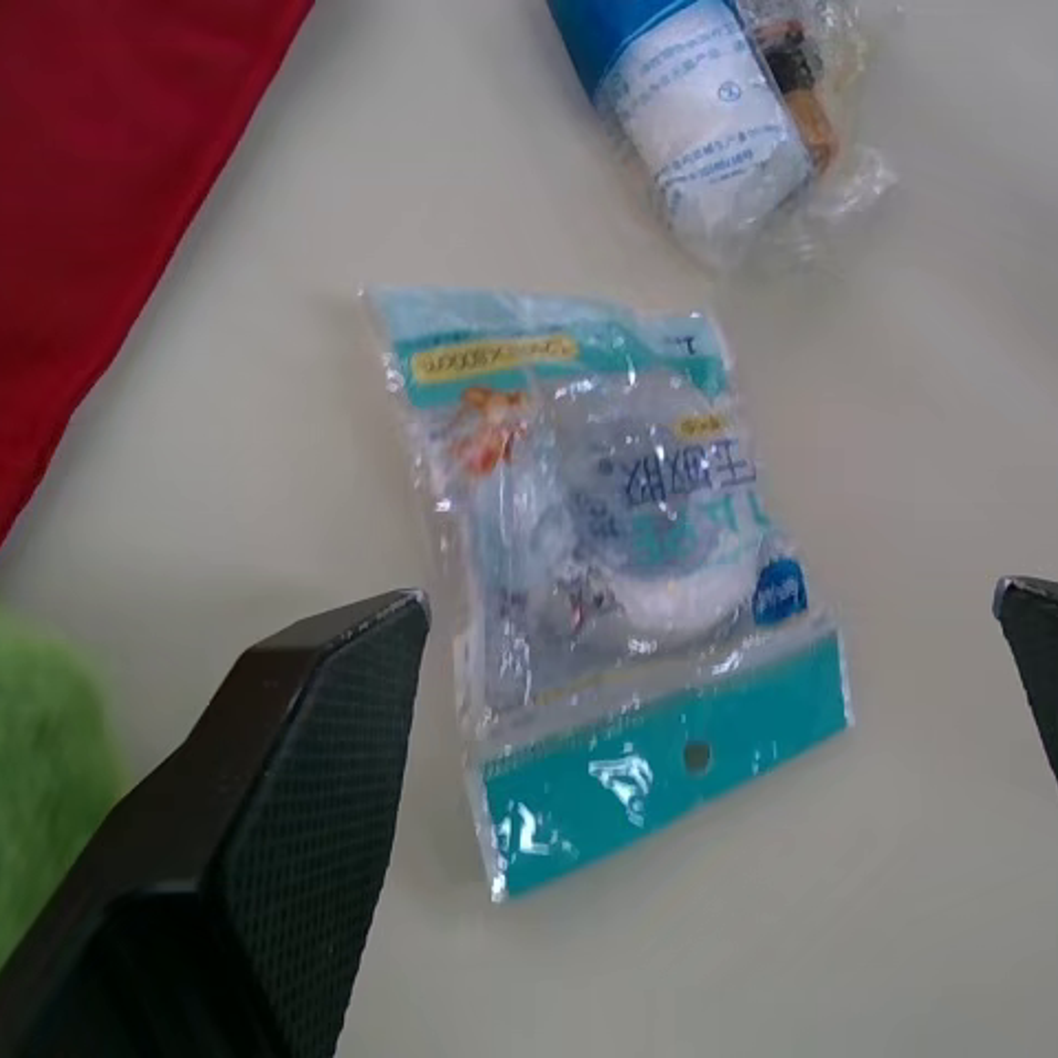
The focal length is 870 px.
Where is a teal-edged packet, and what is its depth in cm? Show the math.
Location: (649, 655)
Endpoints: (566, 299), (676, 817)
Apparent size = √((676 − 566)² + (817 − 299)²) = 530 px
True size ≈ 9.1 cm
Depth = focal length × true size ÷ apparent size = 870 × 9.1 ÷ 530 = 14.9 cm
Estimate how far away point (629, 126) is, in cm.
19.2
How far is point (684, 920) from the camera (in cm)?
14.2
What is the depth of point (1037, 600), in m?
0.095
